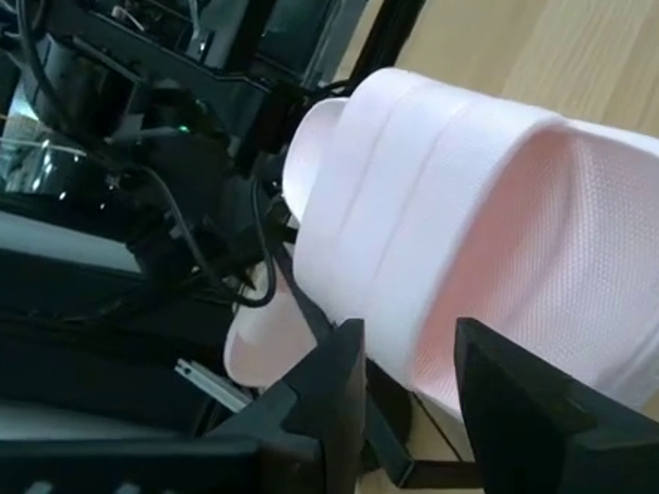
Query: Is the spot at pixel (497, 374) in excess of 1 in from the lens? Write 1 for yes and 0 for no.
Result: 1
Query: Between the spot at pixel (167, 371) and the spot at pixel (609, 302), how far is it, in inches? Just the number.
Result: 26.9
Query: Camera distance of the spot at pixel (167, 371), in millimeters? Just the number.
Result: 703
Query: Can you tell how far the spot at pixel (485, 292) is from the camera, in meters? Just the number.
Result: 0.138
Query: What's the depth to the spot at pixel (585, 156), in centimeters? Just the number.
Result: 12.8
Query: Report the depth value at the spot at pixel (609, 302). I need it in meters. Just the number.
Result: 0.108
